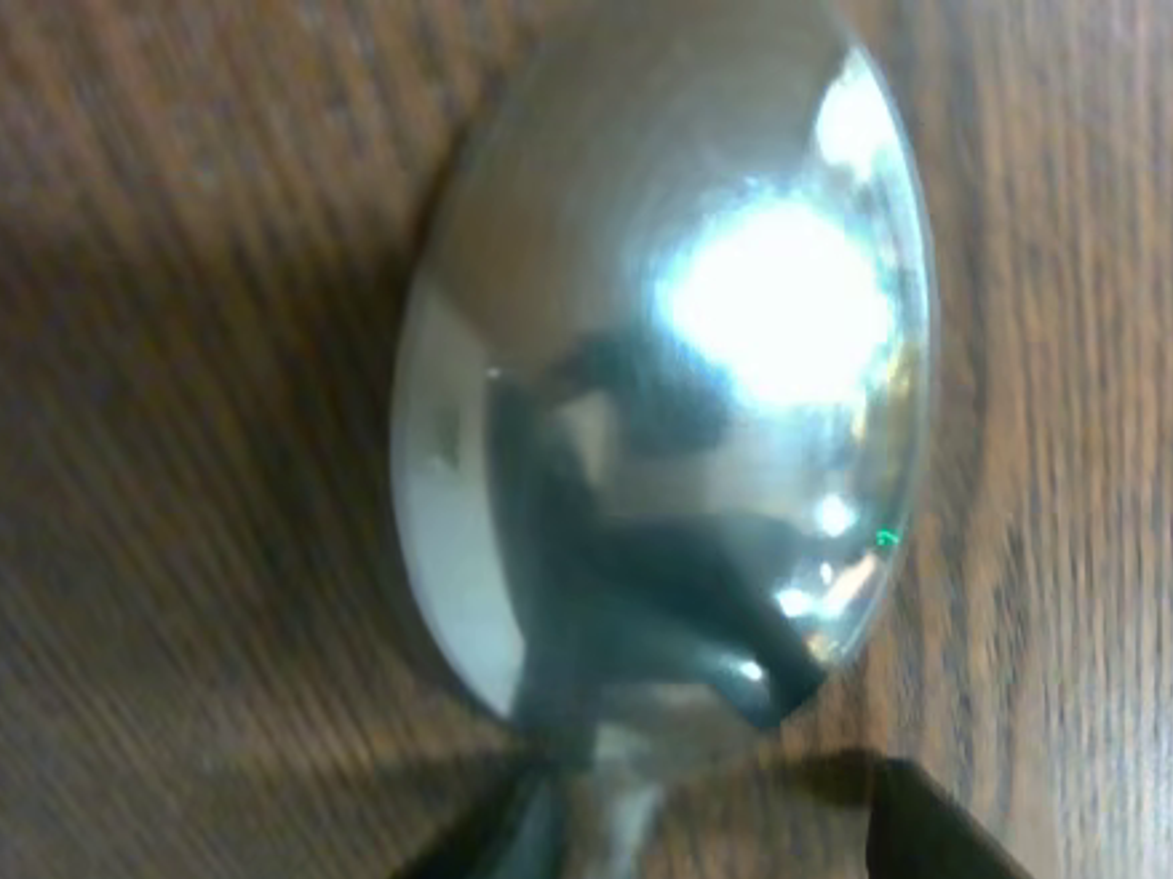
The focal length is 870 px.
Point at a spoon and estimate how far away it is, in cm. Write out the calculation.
Location: (666, 364)
Endpoints: (394, 479), (912, 479)
Apparent size = 912 - 394 = 518 px
Actual size ≈ 4.6 cm
Distance = focal length × actual size / apparent size = 870 × 4.6 / 518 = 7.7 cm
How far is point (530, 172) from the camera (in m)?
0.066
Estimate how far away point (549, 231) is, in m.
0.067
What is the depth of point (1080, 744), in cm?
9.7
